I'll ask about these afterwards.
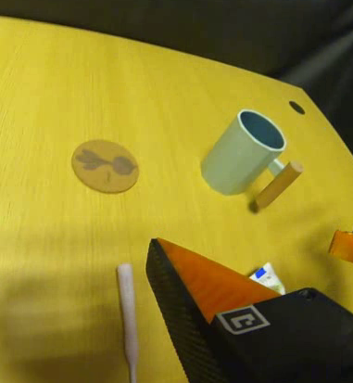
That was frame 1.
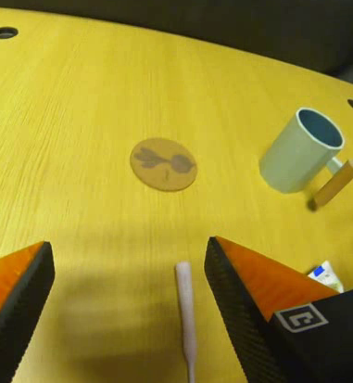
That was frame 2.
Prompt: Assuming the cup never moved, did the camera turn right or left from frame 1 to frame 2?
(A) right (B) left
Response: B

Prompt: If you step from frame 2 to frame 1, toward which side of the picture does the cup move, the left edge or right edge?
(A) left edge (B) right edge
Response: A

